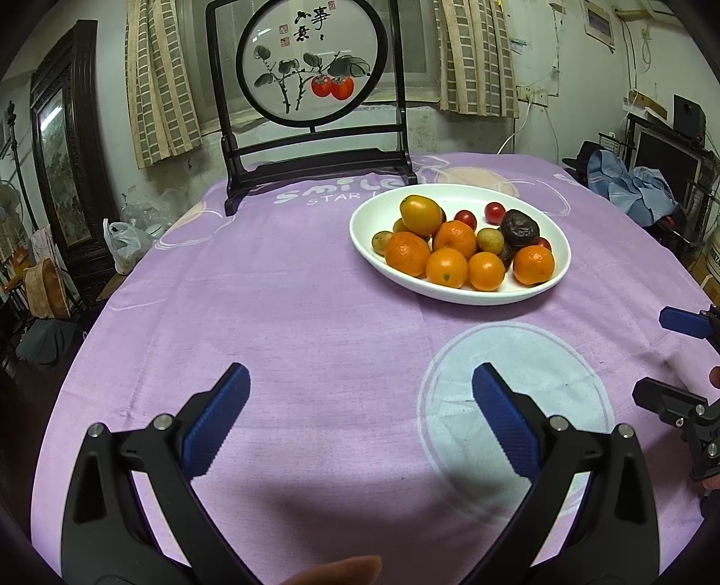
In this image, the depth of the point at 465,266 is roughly 221 mm.
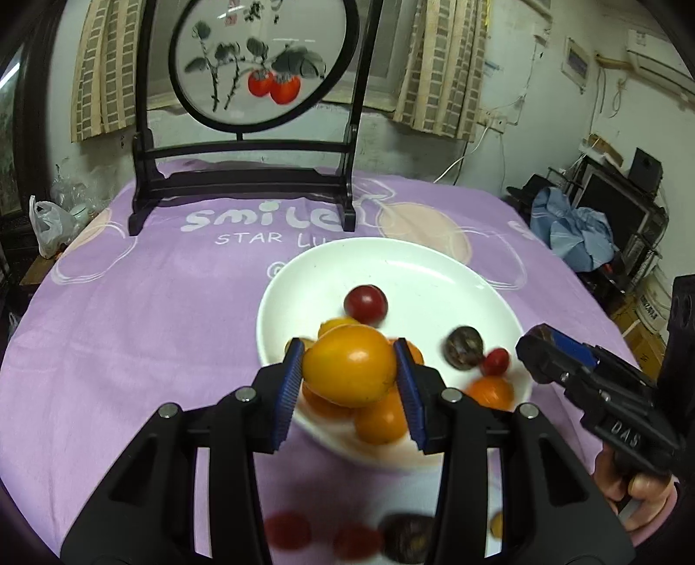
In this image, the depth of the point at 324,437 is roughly 137 mm.
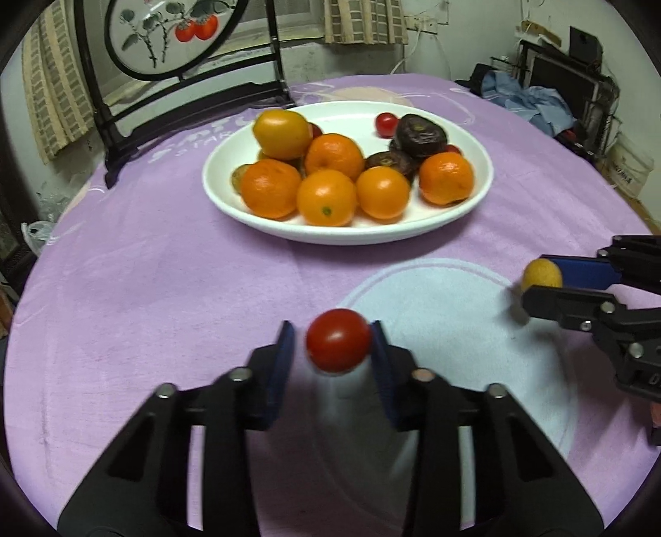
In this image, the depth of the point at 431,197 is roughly 163 mm.
